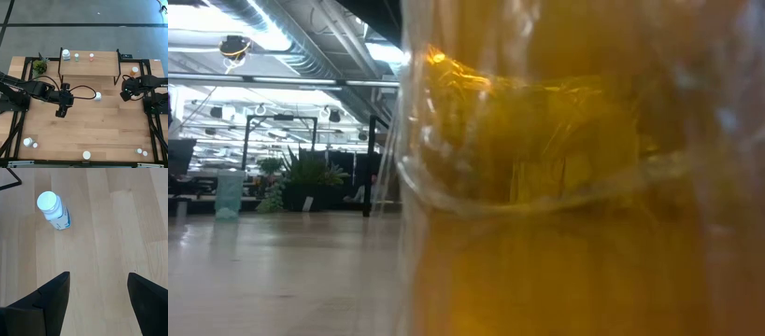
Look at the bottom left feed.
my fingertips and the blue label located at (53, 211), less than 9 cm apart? no
